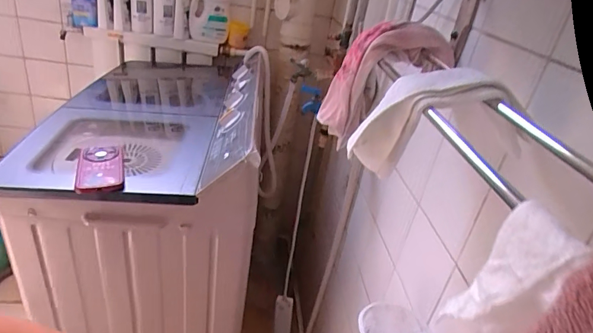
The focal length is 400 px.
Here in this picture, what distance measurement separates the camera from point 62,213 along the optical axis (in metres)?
0.774

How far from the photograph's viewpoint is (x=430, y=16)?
726 millimetres

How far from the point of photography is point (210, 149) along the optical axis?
911mm

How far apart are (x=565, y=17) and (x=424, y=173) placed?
0.338 m

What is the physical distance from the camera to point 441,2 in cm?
70.0

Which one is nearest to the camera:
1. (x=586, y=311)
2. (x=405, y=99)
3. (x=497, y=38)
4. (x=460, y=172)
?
(x=586, y=311)

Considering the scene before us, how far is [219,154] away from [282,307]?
67.3cm

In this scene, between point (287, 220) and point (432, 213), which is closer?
point (432, 213)

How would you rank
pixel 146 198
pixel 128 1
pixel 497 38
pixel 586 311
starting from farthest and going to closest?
1. pixel 128 1
2. pixel 146 198
3. pixel 497 38
4. pixel 586 311

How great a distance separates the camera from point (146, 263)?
85.2cm

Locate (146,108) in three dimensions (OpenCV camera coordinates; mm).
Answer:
(-431, -166, 1155)

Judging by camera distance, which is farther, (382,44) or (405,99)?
(382,44)

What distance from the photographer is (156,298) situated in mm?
896

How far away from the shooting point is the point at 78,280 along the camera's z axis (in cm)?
84.9

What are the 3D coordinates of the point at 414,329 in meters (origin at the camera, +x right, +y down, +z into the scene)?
(0.200, 0.277, 0.682)

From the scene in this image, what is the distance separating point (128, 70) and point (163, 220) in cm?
113.5

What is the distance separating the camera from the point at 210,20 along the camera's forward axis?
63.19 inches

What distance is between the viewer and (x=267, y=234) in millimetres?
1920

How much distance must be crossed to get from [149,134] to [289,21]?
0.685 m

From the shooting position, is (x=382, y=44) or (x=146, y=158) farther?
(x=146, y=158)

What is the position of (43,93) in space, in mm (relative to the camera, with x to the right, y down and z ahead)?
(-1180, -342, 1873)

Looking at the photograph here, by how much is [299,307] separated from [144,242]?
1.240 meters

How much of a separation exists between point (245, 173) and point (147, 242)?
272mm
